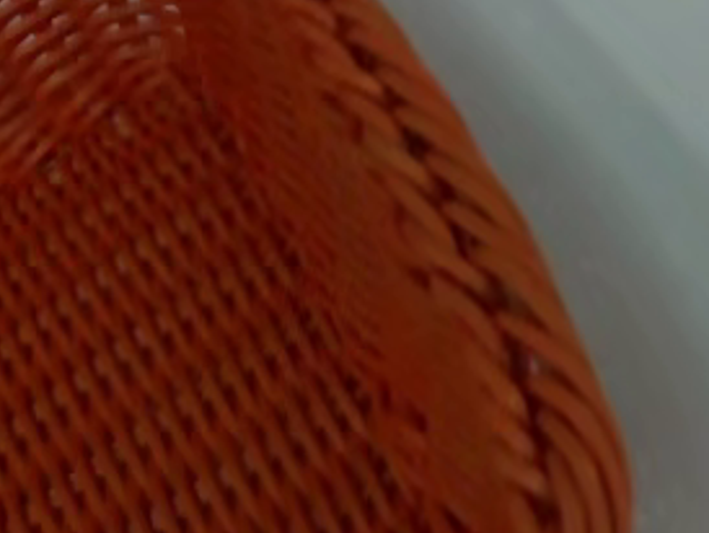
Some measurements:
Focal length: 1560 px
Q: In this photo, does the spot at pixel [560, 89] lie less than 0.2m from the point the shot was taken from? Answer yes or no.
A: No.
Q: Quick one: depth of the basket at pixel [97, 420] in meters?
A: About 0.354m from the camera.
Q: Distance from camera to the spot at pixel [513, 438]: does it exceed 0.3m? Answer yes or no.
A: No.
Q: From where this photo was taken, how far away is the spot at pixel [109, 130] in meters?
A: Approximately 0.400m.
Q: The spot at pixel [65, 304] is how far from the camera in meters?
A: 0.376m from the camera.
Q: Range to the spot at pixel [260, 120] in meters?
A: Approximately 0.337m.
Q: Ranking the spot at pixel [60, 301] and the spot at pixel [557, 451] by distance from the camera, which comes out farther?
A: The spot at pixel [60, 301], it's more distant.
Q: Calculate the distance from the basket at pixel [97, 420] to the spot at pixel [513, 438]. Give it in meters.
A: Approximately 0.181m.
